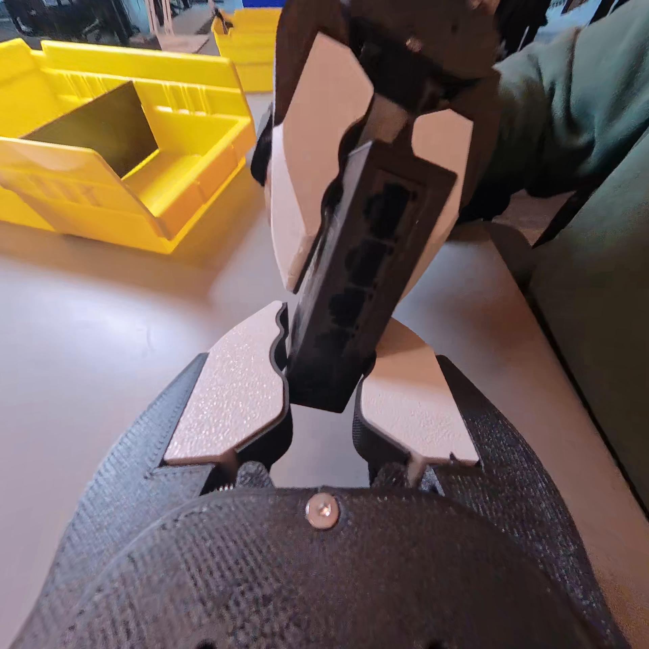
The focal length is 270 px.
Find the depth of point (472, 145). I need it in m. Number only.
0.11

Depth estimate for point (56, 482), please. I need it in m. Number only.
0.16

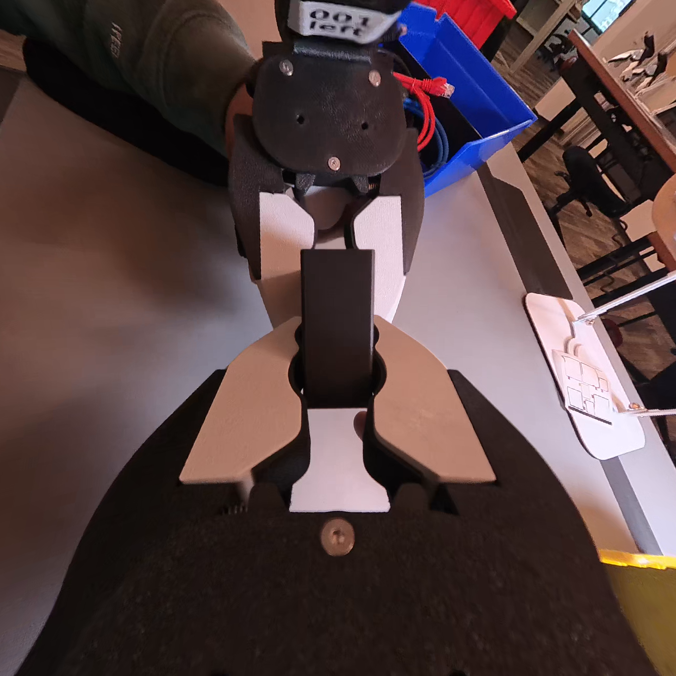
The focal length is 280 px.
Find the depth of point (662, 30). I need it in m. Number only.
3.24

Depth estimate for point (186, 605), please. I need it in m. Number only.
0.04

